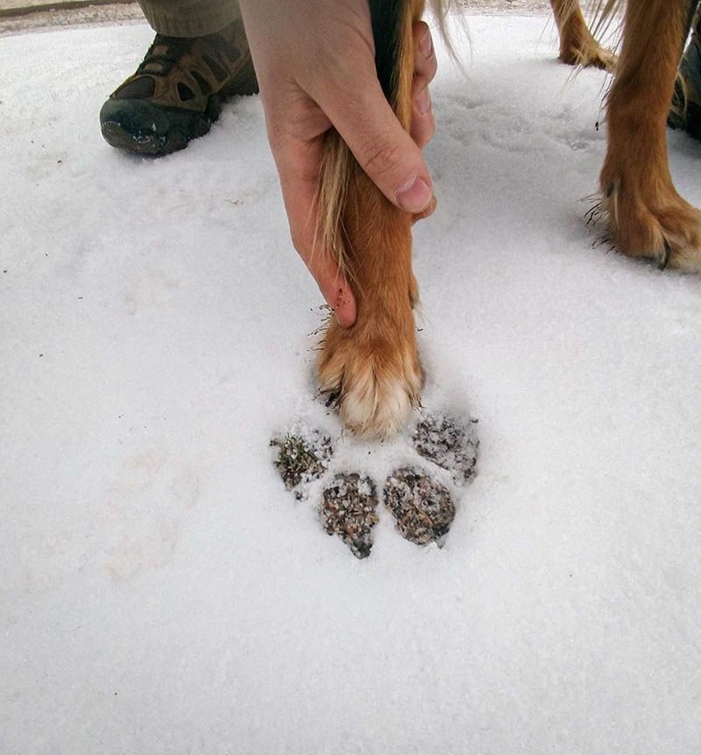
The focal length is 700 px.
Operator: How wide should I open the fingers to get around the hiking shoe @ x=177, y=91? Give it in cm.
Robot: Maybe 11.3 cm.
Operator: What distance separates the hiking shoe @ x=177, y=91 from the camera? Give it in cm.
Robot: Its depth is about 77.7 cm.
